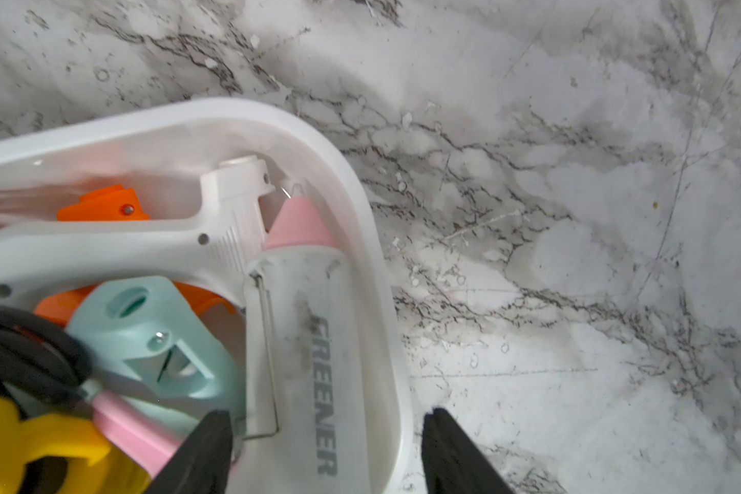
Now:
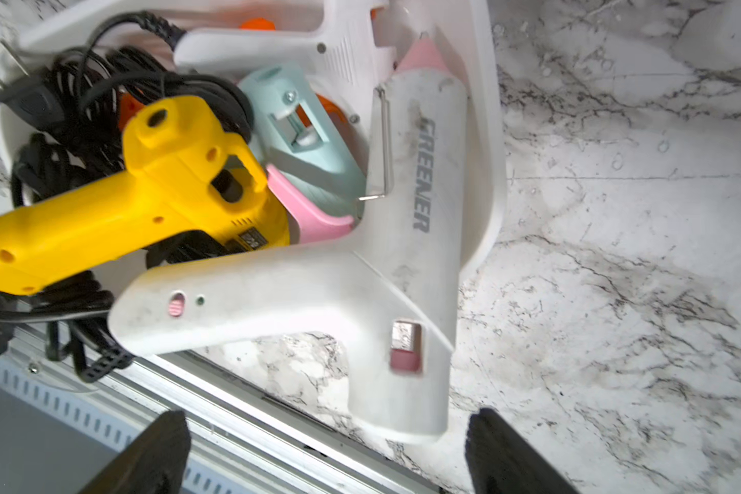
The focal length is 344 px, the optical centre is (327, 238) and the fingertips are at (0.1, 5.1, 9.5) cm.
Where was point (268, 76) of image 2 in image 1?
[124, 312]
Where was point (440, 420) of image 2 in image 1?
out of view
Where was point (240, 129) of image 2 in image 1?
[61, 399]
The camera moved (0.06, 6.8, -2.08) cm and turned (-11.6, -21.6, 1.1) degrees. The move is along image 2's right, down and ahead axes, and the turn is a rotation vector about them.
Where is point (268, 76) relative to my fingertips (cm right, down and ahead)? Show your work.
In image 1: (124, 312)
Lens distortion: small, but non-square pixels can throw off triangulation
Depth ≈ 15.2 cm
Right of the camera ≈ -2.6 cm
Down from the camera ≈ -6.7 cm
Offset = (right, down, depth) - fingertips = (-2.6, -6.7, 15.2) - (0.1, 5.1, 9.5) = (-2.7, -11.8, 5.7) cm
Between the fingers? no
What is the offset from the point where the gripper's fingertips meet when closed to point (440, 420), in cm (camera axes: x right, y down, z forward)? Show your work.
In image 1: out of view, so can't triangulate
Depth ≈ 11.8 cm
Right of the camera ≈ 3.9 cm
Down from the camera ≈ 5.8 cm
Offset = (right, down, depth) - fingertips = (3.9, 5.8, 11.8) - (0.1, 5.1, 9.5) = (3.8, 0.7, 2.3) cm
Between the fingers? no
